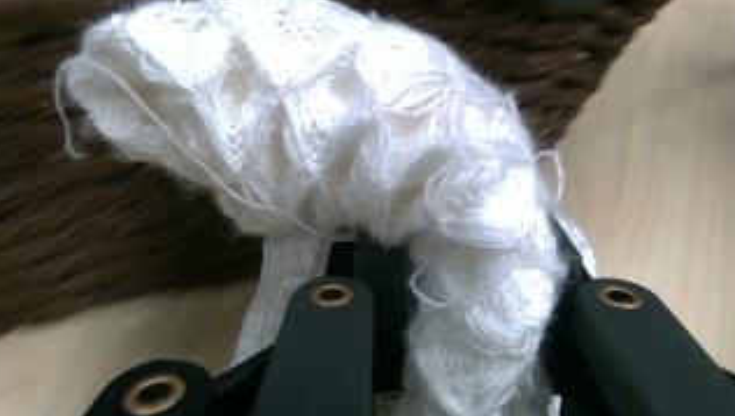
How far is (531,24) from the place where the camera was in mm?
119

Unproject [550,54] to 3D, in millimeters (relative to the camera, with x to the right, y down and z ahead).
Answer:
(49, -41, 130)

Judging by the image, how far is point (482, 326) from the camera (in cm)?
6.8

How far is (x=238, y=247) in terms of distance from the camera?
168 millimetres

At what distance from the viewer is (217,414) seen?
63 mm

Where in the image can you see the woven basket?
(140, 194)

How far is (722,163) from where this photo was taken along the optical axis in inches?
9.03

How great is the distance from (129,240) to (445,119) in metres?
0.12

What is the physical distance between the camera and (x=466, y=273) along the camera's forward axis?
66 millimetres

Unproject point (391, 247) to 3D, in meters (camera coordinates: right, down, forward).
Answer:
(0.004, 0.006, 0.076)

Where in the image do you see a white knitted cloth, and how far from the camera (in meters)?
[350, 159], 0.067 meters

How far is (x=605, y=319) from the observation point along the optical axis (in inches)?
2.59

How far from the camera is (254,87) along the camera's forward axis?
2.52 inches

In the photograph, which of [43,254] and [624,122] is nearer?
[43,254]

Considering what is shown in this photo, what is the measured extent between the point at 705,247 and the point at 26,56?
239 mm

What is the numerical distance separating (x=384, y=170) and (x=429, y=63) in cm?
1.6

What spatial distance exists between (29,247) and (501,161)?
13.2cm

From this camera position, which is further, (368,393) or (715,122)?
(715,122)

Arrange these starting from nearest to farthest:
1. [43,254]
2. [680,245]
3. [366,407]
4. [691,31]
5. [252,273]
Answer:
[366,407] → [43,254] → [252,273] → [680,245] → [691,31]
